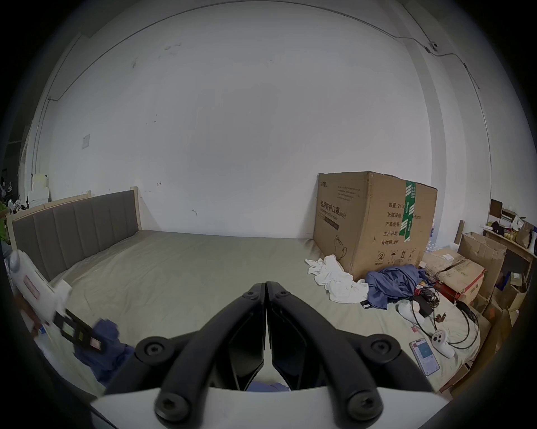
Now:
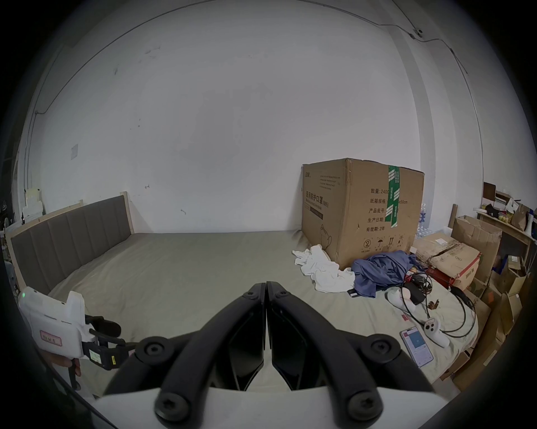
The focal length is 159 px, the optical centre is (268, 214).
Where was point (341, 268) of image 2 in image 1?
[354, 279]
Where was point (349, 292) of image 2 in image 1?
[362, 304]
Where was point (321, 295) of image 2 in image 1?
[335, 305]
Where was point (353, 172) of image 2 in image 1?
[373, 186]
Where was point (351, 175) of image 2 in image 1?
[371, 188]
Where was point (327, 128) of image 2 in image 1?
[344, 139]
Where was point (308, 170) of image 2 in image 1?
[324, 179]
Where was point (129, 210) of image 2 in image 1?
[138, 205]
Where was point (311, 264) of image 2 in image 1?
[326, 274]
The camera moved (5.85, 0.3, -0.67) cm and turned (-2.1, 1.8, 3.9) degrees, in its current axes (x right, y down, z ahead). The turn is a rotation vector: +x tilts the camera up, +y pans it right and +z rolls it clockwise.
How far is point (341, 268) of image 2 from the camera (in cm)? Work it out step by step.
Same point in image 1: (354, 279)
Lens distortion: too large to triangulate
Depth by eye ≈ 63.8 cm
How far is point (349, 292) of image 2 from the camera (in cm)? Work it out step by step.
Same point in image 1: (362, 304)
Lens distortion: too large to triangulate
Depth by eye ≈ 50.6 cm
